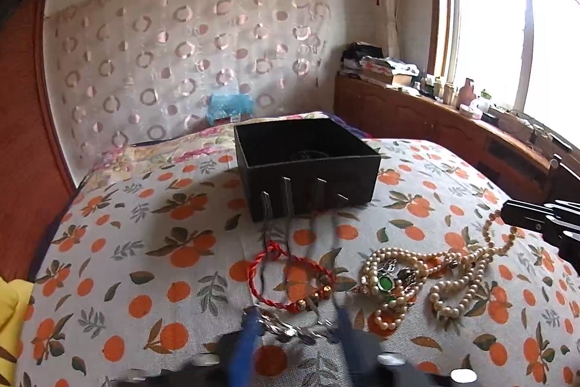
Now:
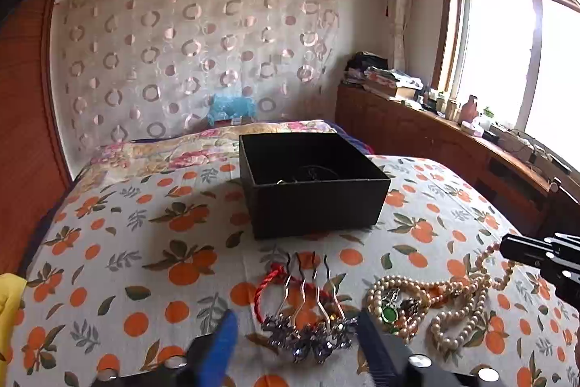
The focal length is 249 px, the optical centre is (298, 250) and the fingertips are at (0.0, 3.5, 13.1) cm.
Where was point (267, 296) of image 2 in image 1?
[264, 272]
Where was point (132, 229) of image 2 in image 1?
[135, 221]
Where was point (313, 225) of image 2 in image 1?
[309, 204]
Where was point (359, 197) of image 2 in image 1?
[352, 175]
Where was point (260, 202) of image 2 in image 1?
[254, 183]
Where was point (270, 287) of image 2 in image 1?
[267, 264]
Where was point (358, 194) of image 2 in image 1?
[350, 172]
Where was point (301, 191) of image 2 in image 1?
[294, 171]
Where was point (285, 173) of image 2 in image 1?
[280, 158]
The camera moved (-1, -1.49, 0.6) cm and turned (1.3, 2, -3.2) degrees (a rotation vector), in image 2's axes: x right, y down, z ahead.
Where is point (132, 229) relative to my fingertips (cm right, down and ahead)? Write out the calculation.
In image 1: (135, 221)
Lens distortion: too large to triangulate
Depth by eye ≈ 21.7 cm
Right of the camera ≈ -17.3 cm
Down from the camera ≈ -2.2 cm
Offset = (right, down, depth) - fingertips = (-17.3, -2.2, 21.7) - (0.0, 3.5, 13.1) = (-17.3, -5.7, 8.6) cm
Between the fingers? no
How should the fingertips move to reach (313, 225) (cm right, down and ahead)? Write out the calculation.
In image 1: (309, 204)
Lens distortion: small
Corrected for the turn = (309, 204) rotated by (-1.3, -2, 3.2) degrees = (303, 210)
Shift in y = 210 - 225 = -15 px
Pixels from centre = 210 - 250 = -40 px
Depth = (focal length × move down - pixels from centre × move ahead) / shift = (249 × (-1.49) - (-40) × 0.6) / (-15) = (-371.01 - (-24)) / (-15) = -347.01 / (-15) = 23.1 cm
Right of the camera = (x - centre x) × depth / focal length = (313 - 298) × 23.1 / 249 = 1.4 cm
Down from the camera = (y - centre y) × depth / focal length = (225 - 250) × 23.1 / 249 = -2.3 cm
Offset = (right, down, depth) - fingertips = (1.4, -2.3, 23.1) - (0.0, 3.5, 13.1) = (1.4, -5.8, 10.0) cm
Between the fingers? no
